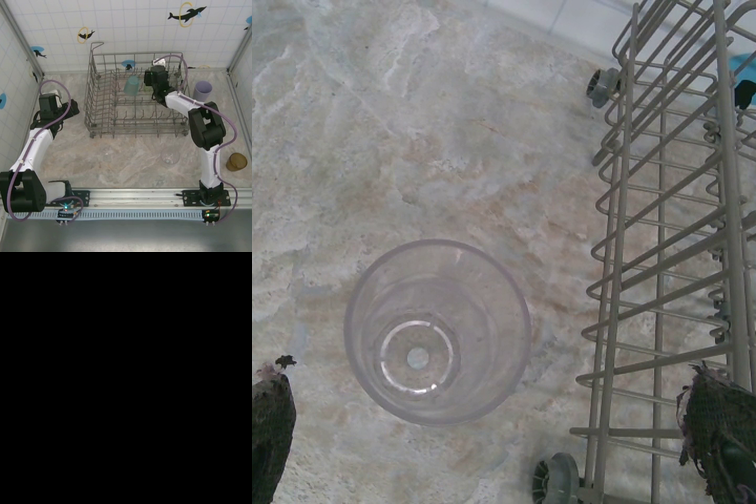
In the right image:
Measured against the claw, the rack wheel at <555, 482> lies right.
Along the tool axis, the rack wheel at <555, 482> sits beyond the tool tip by 2.9 in.
